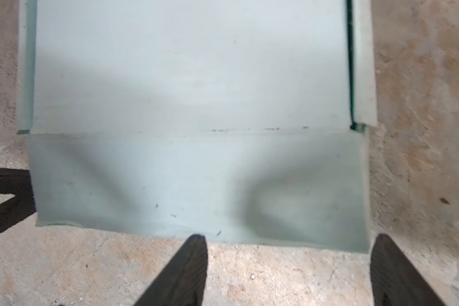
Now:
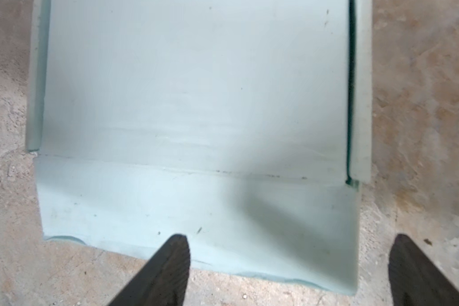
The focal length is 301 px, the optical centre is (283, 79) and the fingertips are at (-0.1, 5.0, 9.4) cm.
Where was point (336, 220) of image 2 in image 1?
[343, 169]
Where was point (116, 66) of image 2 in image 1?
[107, 34]
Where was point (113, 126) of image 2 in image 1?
[103, 96]
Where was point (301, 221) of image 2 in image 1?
[305, 176]
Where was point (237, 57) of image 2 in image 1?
[230, 9]
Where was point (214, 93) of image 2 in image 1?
[208, 49]
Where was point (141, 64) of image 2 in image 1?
[132, 29]
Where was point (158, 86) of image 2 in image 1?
[150, 50]
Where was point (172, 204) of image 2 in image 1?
[168, 172]
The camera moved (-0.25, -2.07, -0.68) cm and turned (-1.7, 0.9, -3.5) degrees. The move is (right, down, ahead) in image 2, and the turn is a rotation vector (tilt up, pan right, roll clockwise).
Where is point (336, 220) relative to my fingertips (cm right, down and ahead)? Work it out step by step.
Same point in image 1: (343, 169)
Lens distortion: small, but non-square pixels can throw off triangulation
Depth ≈ 10.5 cm
Right of the camera ≈ 1.9 cm
Down from the camera ≈ 4.5 cm
Offset = (right, down, depth) − fingertips = (1.9, 4.5, 10.5) − (-0.1, 5.0, 9.4) = (2.0, -0.5, 1.1) cm
Would closing now pinch that exact spot? maybe
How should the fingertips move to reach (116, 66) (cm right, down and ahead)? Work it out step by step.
Same point in image 1: (107, 34)
Lens distortion: small
Without the rotation = (107, 34) rotated by (1.7, -0.9, 3.5) degrees = (103, 13)
Parallax in y = 13 − 66 = -53 px
Pixels from centre = 13 − 79 = -66 px
Depth = (focal length × move down − pixels from centre × move ahead) / parallax = (301 × (-2.07) − (-66) × (-0.68)) / (-53) = (-623.07 − 44.88) / (-53) = -667.95 / (-53) = 12.6 cm
Right of the camera = (x − centre x) × depth / focal length = (116 − 283) × 12.6 / 301 = -7.0 cm
Down from the camera = (y − centre y) × depth / focal length = (66 − 79) × 12.6 / 301 = -0.5 cm
Offset = (right, down, depth) − fingertips = (-7.0, -0.5, 12.6) − (-0.1, 5.0, 9.4) = (-6.9, -5.5, 3.2) cm
Would closing now pinch that exact spot? no
